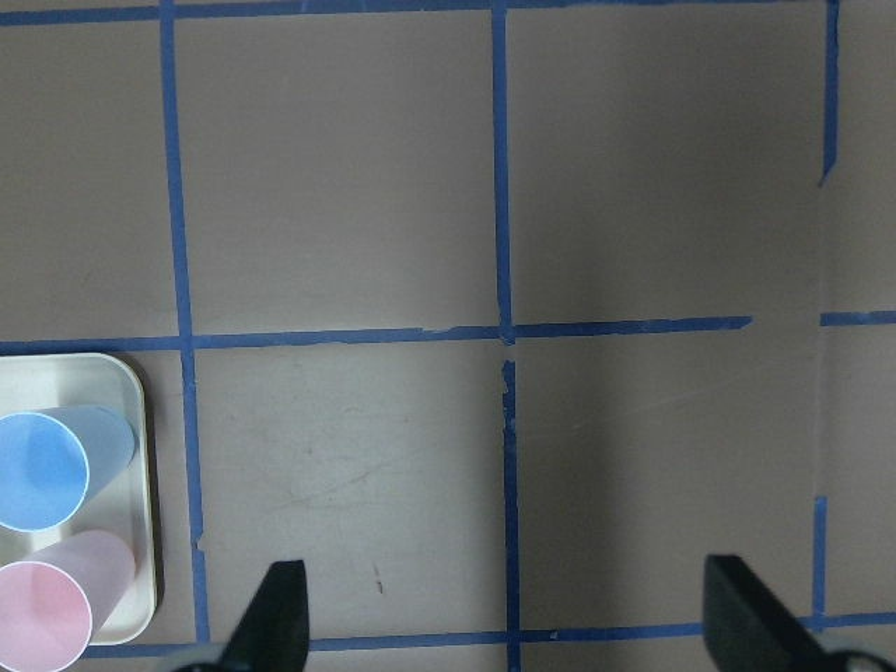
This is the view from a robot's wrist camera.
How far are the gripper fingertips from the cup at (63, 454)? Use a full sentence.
Measured at the fingertips, my distance to the cup at (63, 454) is 431 millimeters.
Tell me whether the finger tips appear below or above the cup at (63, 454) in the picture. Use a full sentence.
In the picture, the finger tips are below the cup at (63, 454).
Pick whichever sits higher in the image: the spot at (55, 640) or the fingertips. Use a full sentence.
The fingertips are higher in the image.
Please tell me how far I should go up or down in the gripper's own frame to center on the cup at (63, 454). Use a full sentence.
In the tool frame, the vertical correction needed to align with the cup at (63, 454) is 62 millimeters down.
